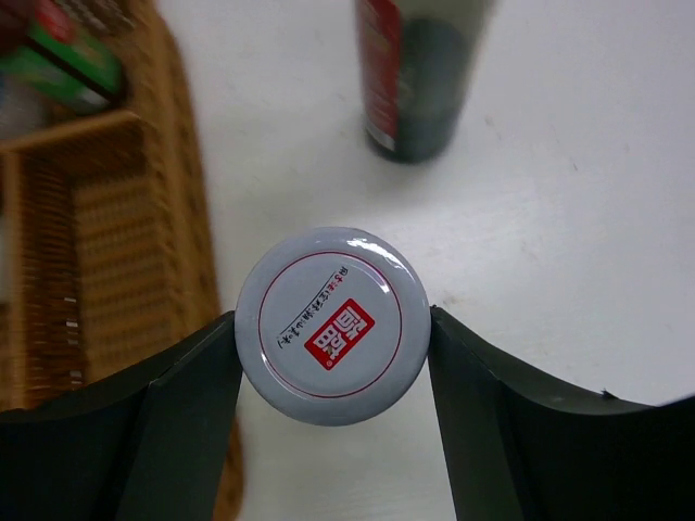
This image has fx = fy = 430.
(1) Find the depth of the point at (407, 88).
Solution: 20.7 cm
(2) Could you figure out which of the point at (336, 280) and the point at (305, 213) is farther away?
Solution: the point at (305, 213)
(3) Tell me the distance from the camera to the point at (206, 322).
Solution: 24.7 cm
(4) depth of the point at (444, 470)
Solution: 26.3 cm
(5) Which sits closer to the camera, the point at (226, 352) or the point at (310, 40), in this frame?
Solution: the point at (226, 352)
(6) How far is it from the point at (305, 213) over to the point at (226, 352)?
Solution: 18.6 cm
